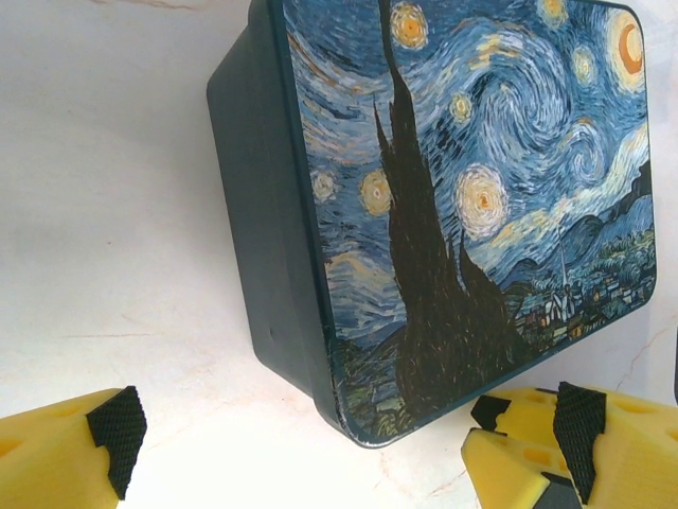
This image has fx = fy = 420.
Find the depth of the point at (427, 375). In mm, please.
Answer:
119
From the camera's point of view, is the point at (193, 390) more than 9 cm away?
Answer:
Yes
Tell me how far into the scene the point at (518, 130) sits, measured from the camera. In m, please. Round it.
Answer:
0.14
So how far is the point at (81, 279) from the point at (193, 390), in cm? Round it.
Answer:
6
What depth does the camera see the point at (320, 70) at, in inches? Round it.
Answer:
4
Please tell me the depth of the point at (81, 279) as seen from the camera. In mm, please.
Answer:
138
